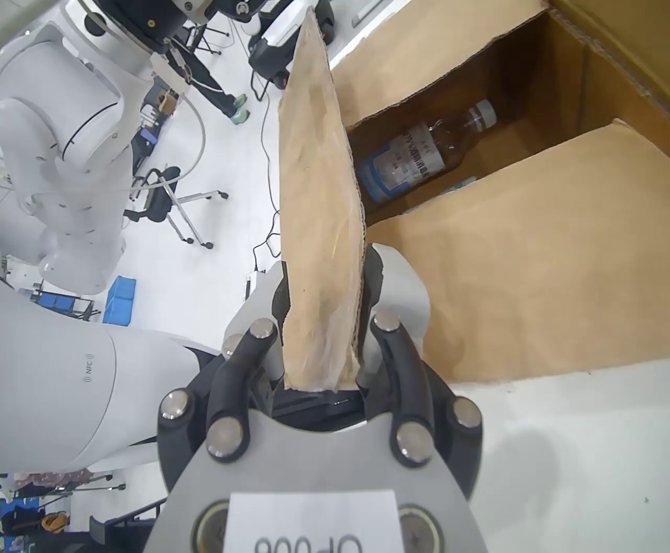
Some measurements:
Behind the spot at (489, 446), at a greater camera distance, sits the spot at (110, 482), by 183 cm.
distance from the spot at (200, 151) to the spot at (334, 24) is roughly 186 cm
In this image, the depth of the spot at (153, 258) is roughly 288 cm.
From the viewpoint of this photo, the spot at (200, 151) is 279 cm away.
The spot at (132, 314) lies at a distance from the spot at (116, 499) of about 180 cm.
